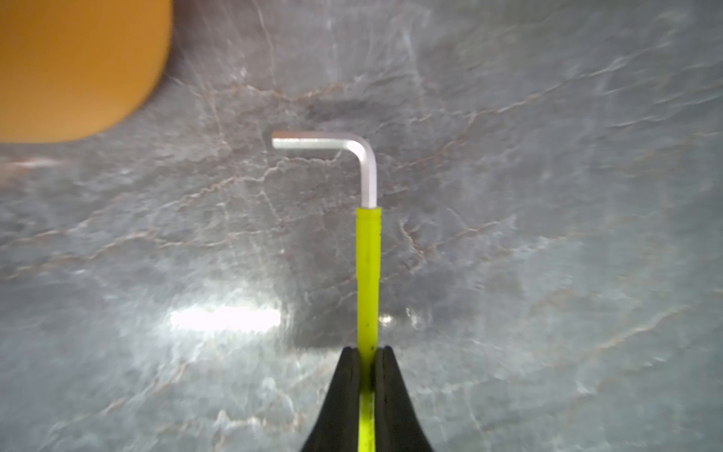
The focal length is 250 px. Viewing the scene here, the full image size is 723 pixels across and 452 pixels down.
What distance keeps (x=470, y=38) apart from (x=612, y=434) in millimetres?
202

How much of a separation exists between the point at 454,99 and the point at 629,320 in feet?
0.442

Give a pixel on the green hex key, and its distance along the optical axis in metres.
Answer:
(368,254), 0.078 metres

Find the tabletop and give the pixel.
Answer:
[548,196]

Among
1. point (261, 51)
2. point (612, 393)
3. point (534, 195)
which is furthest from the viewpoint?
point (612, 393)

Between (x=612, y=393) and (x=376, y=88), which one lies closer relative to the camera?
(x=376, y=88)

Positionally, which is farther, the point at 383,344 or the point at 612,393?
the point at 612,393

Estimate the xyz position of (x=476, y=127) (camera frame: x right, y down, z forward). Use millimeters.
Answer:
(45, -34, 100)

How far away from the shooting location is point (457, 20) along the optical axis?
0.092 meters

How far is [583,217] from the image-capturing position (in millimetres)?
112

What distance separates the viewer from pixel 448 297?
0.112 metres

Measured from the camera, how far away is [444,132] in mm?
99

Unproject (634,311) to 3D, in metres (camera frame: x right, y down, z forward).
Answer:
(0.134, 0.041, 0.124)

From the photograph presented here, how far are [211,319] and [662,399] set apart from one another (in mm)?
233

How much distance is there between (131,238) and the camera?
93 mm

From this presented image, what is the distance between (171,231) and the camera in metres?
0.094

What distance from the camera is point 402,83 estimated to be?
3.70 inches

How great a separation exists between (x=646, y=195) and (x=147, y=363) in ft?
0.737

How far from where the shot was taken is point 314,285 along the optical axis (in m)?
0.104

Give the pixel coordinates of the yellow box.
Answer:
[79, 70]
